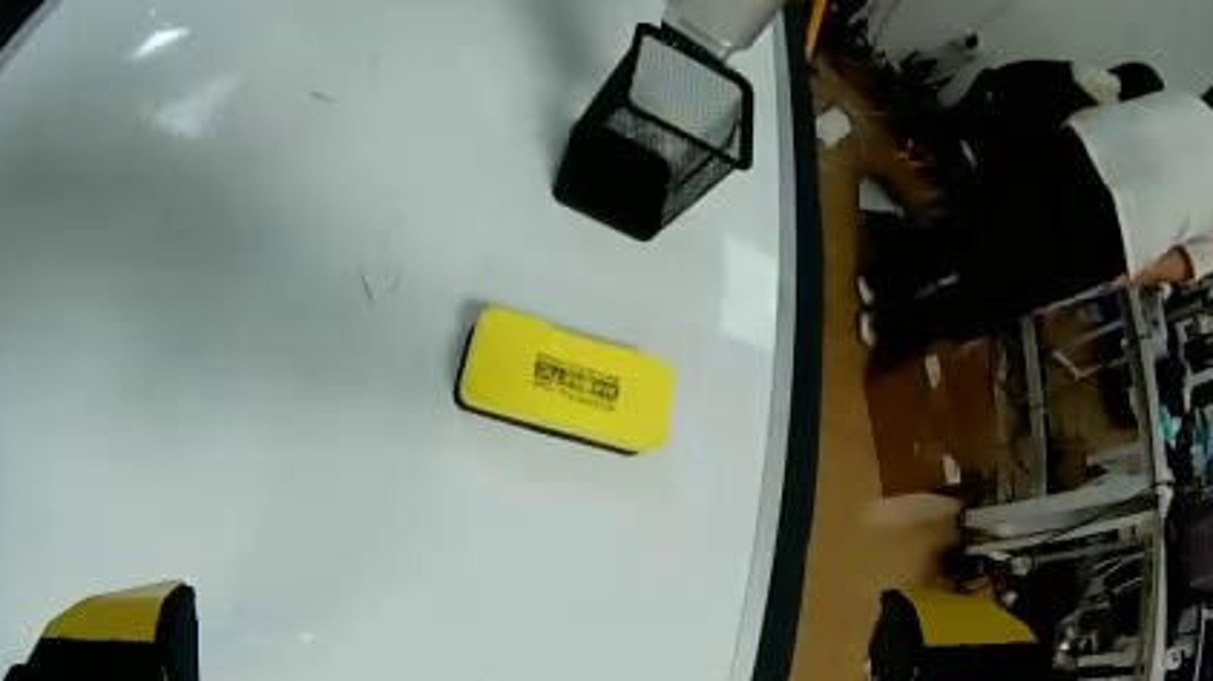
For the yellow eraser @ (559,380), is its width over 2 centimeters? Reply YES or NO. YES
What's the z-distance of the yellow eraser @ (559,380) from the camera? 29.8 centimeters
